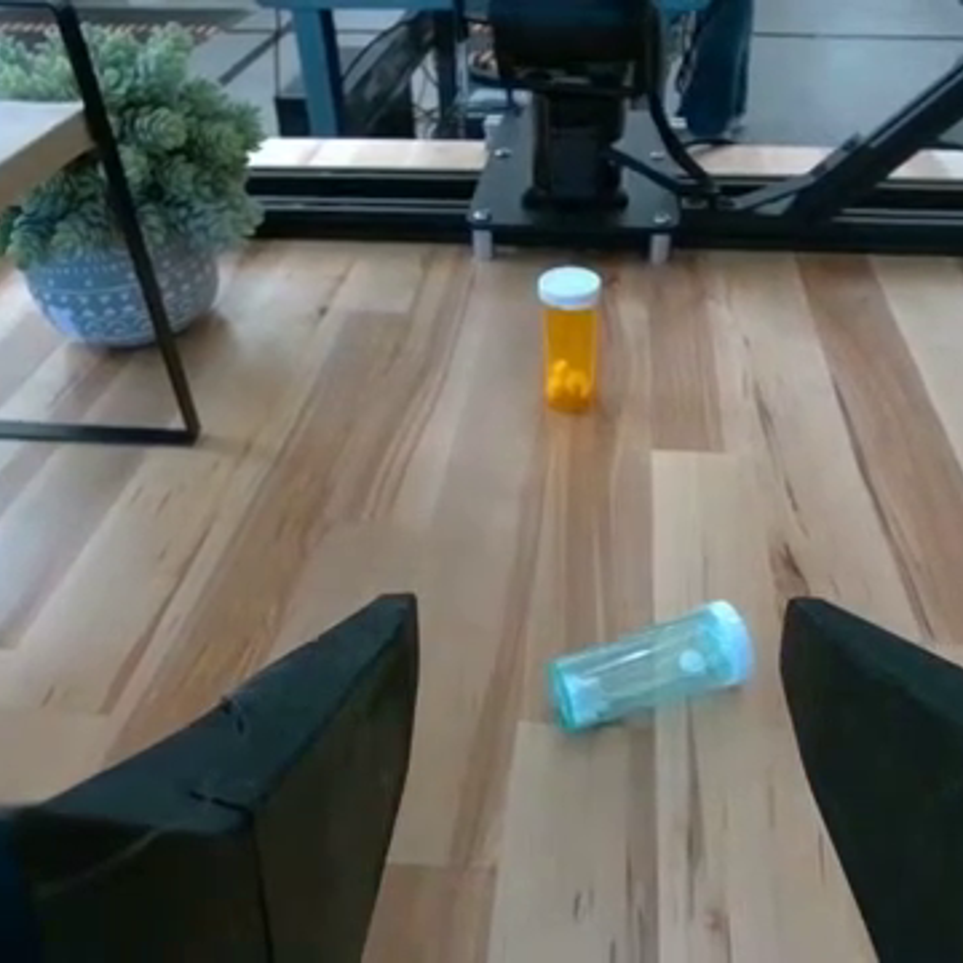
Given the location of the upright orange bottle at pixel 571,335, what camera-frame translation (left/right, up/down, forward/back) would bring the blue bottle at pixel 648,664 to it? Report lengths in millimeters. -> 20 millimeters left, 123 millimeters up, 109 millimeters forward
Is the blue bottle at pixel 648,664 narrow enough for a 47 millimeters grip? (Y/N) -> Y
